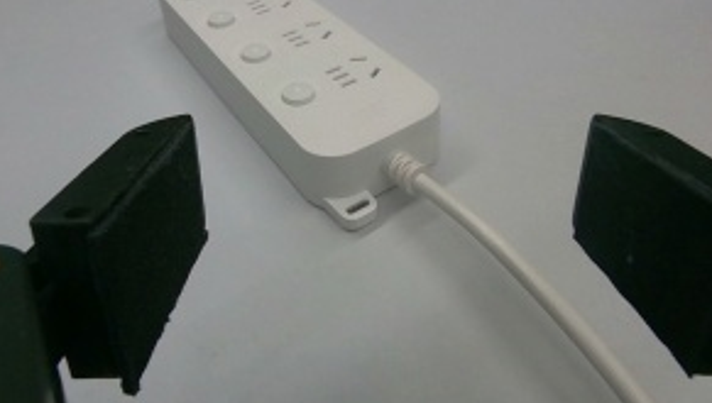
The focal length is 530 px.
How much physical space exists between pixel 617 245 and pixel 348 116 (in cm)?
14.2

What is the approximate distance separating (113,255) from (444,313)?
0.14 meters

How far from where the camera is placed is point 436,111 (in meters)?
0.23

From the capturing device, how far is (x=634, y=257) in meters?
0.09

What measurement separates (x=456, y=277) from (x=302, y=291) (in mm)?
58

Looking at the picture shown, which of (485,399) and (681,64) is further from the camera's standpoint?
(681,64)

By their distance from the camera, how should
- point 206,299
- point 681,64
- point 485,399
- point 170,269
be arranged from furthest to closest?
point 681,64 > point 206,299 > point 485,399 > point 170,269

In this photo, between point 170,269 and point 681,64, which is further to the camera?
point 681,64

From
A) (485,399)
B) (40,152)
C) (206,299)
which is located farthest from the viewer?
(40,152)

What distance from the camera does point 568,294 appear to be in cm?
19.5

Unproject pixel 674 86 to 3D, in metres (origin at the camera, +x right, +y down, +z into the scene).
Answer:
(0.166, -0.060, 0.274)

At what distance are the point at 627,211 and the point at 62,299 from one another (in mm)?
92

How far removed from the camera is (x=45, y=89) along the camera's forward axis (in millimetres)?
302

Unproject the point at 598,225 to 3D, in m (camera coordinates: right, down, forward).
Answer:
(0.046, 0.005, 0.102)

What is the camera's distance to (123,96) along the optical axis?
0.29 meters

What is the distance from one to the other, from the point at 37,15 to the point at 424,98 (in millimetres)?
300

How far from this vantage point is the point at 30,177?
253mm

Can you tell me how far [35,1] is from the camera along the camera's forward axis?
0.38 metres

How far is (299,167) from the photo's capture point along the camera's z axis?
0.22 meters

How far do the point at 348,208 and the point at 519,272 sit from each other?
0.239 feet

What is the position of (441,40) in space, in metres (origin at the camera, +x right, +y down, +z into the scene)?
(0.052, -0.098, 0.316)

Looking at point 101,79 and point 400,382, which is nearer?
point 400,382

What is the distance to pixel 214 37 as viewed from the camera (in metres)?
0.27
